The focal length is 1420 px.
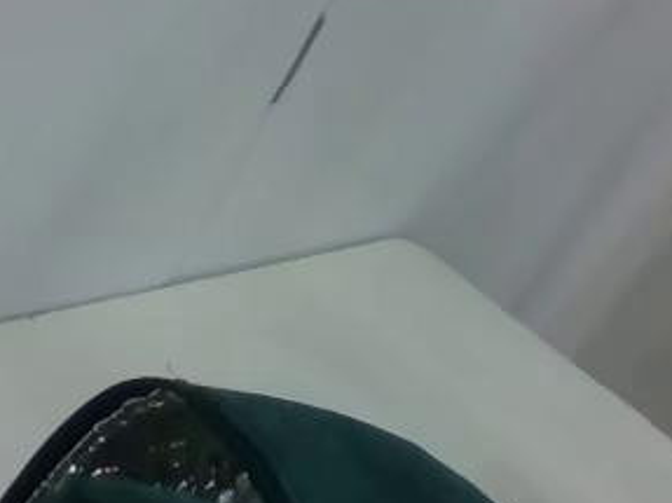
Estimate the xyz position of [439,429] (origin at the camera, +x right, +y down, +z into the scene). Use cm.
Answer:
(5.2, 9.0, 72.4)

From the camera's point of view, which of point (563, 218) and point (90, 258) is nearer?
point (90, 258)

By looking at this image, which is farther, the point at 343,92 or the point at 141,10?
the point at 343,92

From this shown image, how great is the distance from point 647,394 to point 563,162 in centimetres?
64.7

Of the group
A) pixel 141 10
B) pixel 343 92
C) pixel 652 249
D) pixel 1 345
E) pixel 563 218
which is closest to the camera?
pixel 141 10

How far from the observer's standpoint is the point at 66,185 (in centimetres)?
54.0

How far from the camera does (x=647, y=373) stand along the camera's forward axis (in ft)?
5.377

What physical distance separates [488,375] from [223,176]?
0.796ft

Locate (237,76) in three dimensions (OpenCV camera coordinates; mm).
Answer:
(-40, -71, 583)

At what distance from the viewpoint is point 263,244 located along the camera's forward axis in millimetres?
739

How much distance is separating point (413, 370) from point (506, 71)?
0.185m

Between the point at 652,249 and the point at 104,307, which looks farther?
the point at 652,249

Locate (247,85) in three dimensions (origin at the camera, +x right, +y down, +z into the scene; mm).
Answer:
(-37, -69, 596)

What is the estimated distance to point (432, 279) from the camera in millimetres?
885

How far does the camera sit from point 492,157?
92.8cm

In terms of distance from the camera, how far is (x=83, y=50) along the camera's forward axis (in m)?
0.484

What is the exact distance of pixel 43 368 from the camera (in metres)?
0.571

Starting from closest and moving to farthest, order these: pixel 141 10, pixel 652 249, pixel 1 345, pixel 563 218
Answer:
pixel 141 10
pixel 1 345
pixel 563 218
pixel 652 249

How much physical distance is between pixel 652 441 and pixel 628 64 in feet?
0.915

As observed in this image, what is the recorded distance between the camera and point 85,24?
47.5cm

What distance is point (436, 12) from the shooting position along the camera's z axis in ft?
2.281

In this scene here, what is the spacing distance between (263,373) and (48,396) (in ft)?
0.460

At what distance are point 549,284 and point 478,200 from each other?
0.369 m
